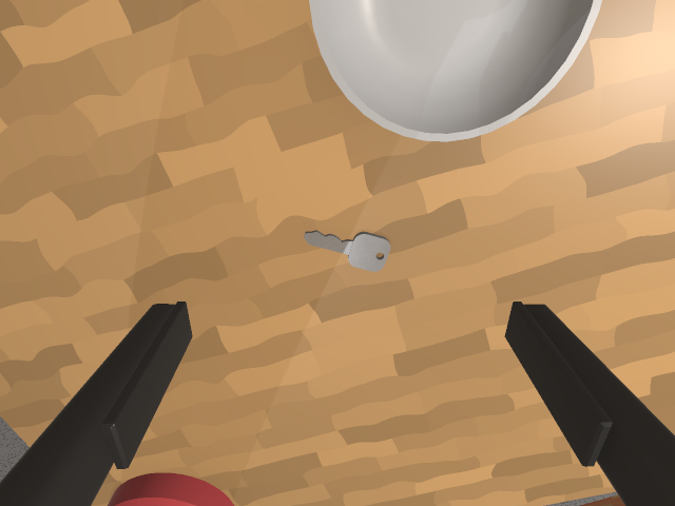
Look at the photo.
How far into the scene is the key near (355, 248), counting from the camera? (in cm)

19.7 centimeters

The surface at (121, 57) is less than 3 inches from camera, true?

No

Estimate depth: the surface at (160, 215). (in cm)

19.3 centimeters

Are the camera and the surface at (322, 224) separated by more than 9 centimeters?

Yes

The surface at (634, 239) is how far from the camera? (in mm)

199 millimeters

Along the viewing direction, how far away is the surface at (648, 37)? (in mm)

161 millimeters

